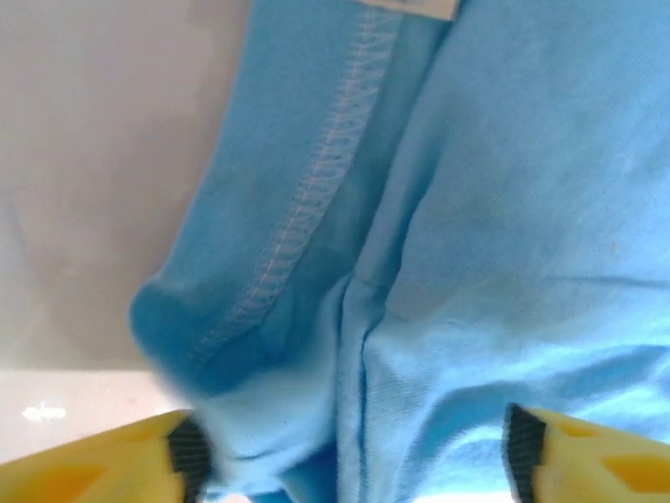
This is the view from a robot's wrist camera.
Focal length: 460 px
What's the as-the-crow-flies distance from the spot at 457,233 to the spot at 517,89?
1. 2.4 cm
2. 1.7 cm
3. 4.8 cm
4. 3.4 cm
4. 3.4 cm
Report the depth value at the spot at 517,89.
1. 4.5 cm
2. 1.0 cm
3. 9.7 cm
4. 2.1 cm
3. 9.7 cm
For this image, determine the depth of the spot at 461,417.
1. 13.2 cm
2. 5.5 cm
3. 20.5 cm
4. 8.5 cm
1. 13.2 cm
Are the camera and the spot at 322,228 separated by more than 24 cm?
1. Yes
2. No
2. No
